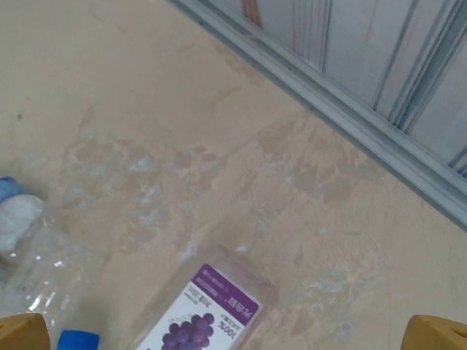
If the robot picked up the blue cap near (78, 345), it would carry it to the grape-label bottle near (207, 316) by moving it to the right in the frame.
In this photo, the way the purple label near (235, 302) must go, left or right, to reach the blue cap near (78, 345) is left.
